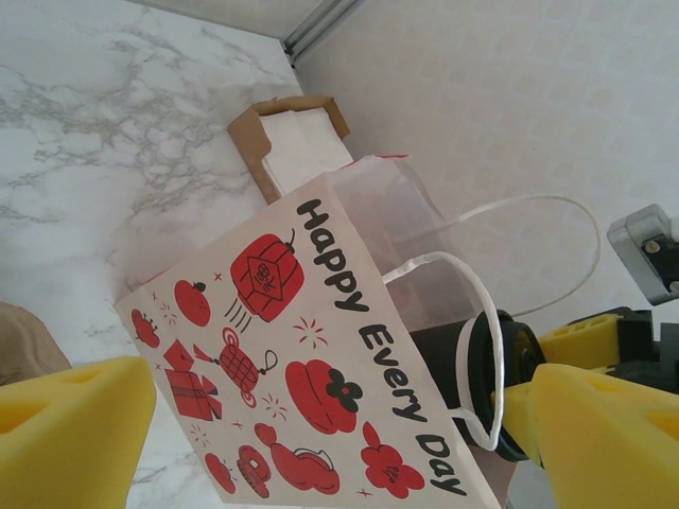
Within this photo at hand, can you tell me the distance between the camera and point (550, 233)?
2.031ft

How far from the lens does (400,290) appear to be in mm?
349

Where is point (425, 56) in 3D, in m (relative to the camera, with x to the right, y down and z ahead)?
(0.141, -0.315, 0.664)

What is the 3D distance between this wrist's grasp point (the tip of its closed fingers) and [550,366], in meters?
0.045

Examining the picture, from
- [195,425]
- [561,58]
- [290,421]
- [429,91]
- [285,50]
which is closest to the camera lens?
[290,421]

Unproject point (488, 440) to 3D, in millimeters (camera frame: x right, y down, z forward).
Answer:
(79, 99, 217)

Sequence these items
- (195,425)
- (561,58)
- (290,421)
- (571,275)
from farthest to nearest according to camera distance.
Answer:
(571,275), (561,58), (195,425), (290,421)

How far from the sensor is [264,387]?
289 mm

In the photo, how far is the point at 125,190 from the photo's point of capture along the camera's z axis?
0.414m

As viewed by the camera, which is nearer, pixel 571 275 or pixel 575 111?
pixel 575 111

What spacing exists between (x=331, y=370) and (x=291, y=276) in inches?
2.47

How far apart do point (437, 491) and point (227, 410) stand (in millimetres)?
172

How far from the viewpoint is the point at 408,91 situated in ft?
2.271

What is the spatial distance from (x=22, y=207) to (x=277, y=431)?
0.278m

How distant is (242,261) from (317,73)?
0.624 meters

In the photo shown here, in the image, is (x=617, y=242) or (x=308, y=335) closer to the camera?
(x=617, y=242)

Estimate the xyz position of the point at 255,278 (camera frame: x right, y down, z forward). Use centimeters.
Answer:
(-5.1, 1.6, 25.8)

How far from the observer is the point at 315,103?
65.3 cm

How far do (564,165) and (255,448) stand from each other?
54.6 cm

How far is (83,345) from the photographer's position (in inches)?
13.37

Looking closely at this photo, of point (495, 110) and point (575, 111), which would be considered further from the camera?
point (495, 110)

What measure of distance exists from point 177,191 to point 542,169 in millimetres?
503

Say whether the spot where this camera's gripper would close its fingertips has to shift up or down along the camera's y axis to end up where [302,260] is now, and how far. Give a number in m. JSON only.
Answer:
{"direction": "up", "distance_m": 0.025}

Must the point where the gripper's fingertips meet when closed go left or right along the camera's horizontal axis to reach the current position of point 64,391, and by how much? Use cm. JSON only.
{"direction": "left", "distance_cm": 5.0}

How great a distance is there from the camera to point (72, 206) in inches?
14.62

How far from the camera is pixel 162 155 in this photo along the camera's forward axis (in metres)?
0.460

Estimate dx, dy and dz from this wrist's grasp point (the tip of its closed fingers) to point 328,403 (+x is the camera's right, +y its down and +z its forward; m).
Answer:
(-0.007, 0.066, 0.167)
